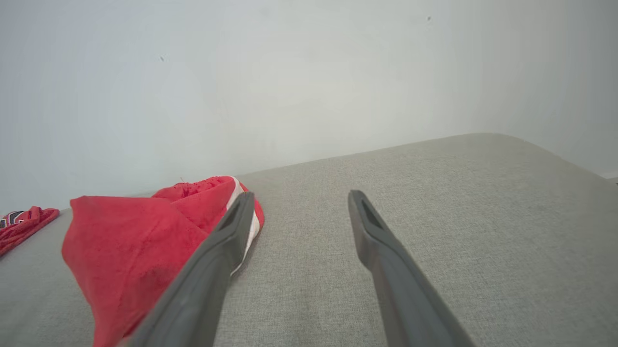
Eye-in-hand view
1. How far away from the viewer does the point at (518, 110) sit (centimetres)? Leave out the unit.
52.5
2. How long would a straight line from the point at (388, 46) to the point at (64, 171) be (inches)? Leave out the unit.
36.3
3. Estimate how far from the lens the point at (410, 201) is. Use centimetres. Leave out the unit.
28.0
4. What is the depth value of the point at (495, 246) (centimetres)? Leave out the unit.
20.6
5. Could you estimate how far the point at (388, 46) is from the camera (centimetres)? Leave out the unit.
48.1
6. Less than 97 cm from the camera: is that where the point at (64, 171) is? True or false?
true
